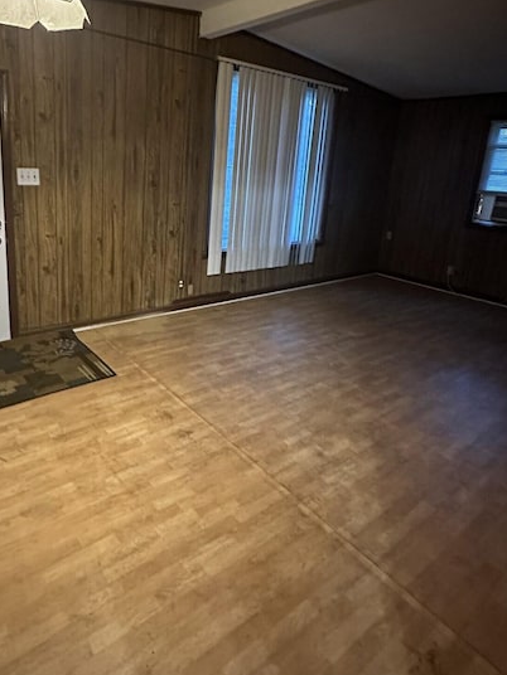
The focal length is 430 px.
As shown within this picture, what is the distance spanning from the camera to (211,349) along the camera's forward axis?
3464 millimetres

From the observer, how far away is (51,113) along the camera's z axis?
276cm

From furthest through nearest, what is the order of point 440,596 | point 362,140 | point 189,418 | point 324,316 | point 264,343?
1. point 362,140
2. point 324,316
3. point 264,343
4. point 189,418
5. point 440,596

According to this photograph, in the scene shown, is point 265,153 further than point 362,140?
No

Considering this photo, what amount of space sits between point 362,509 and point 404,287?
167 inches

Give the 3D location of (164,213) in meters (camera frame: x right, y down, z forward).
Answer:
(-0.82, -1.15, 3.70)

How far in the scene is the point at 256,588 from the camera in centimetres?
170

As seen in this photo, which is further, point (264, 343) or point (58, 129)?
point (264, 343)

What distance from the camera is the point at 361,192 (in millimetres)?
5678

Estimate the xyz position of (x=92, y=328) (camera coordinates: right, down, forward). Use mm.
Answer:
(-1396, -103, 3582)

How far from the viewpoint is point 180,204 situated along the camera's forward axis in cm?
378

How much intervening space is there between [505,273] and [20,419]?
5319 millimetres

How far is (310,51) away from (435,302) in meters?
3.11

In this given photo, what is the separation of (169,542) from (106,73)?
10.3 feet

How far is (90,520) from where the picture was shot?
183cm

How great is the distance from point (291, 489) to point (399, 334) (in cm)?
246

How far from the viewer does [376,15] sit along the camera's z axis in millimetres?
3133

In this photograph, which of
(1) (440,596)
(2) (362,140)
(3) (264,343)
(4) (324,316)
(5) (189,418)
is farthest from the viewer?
(2) (362,140)

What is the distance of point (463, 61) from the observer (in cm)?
396

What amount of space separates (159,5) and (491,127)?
13.3 feet

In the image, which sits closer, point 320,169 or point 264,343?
point 264,343

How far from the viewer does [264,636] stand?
156cm

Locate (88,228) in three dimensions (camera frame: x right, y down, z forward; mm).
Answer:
(-1358, -905, 3280)
